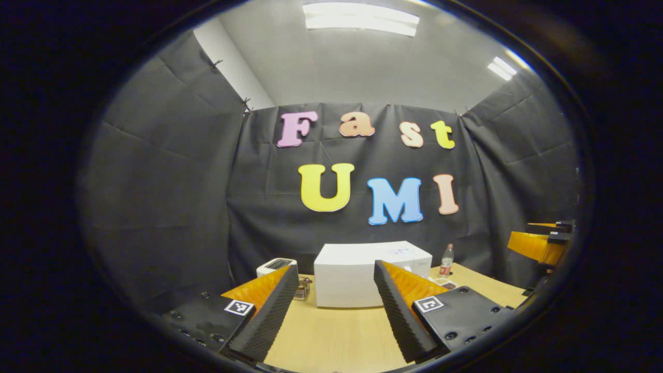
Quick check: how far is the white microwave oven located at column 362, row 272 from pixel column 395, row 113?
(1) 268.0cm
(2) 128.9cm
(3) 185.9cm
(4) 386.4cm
(2) 128.9cm
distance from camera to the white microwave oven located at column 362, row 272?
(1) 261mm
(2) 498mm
(2) 498mm
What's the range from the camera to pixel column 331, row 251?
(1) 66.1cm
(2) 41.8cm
(1) 66.1cm
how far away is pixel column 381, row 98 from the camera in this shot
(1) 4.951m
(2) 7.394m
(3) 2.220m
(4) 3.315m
(3) 2.220m
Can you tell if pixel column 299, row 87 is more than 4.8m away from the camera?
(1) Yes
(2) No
(2) No
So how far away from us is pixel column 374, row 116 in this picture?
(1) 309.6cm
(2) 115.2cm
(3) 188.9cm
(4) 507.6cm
(2) 115.2cm
